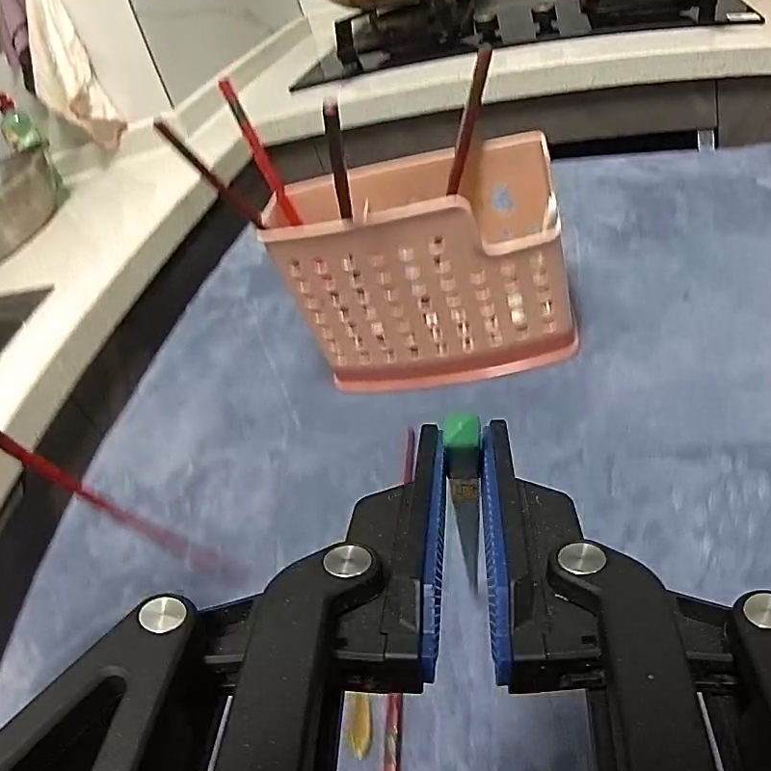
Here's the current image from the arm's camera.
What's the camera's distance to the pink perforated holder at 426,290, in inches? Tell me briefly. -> In this image, the depth of the pink perforated holder at 426,290 is roughly 14.9 inches.
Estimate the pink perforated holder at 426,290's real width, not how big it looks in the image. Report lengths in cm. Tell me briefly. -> For the pink perforated holder at 426,290, the width is 18.0 centimeters.
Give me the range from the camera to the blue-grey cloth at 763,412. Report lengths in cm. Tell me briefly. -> The blue-grey cloth at 763,412 sits 34.2 centimeters from the camera.
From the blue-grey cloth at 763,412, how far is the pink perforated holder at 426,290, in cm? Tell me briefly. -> The blue-grey cloth at 763,412 and the pink perforated holder at 426,290 are 23.1 centimeters apart.
